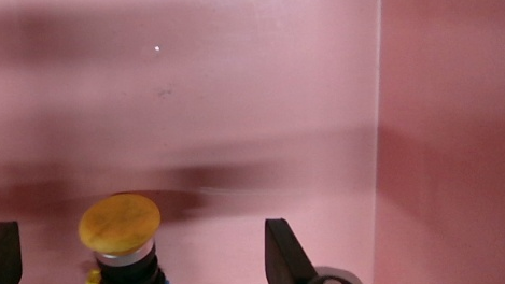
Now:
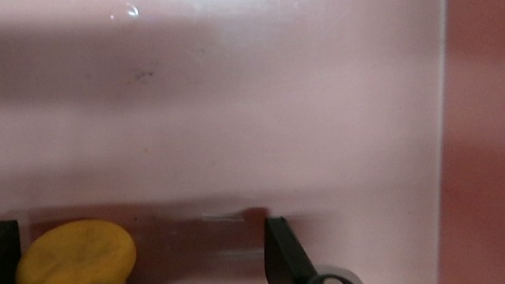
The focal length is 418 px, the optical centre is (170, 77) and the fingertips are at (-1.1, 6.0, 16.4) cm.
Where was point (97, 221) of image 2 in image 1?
[132, 194]
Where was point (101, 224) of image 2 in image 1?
[135, 197]
